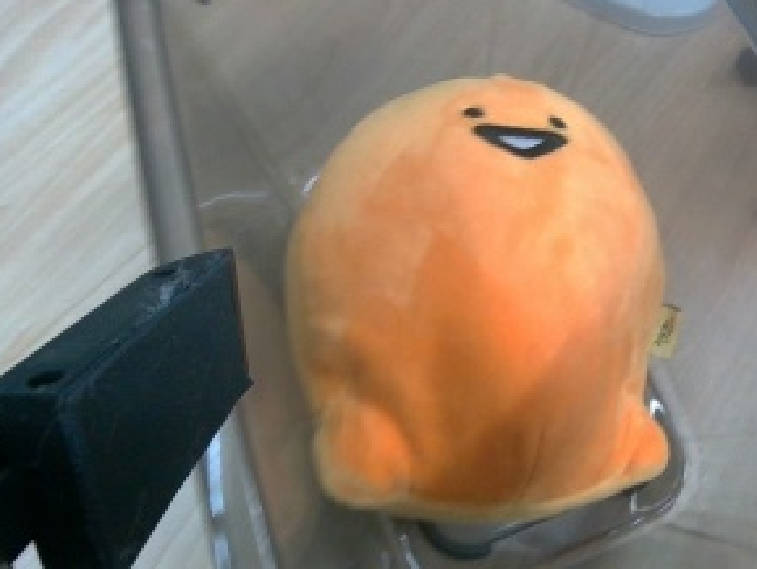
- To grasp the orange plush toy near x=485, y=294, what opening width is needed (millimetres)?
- 115 mm
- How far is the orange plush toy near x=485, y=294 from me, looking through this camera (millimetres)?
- 144 mm
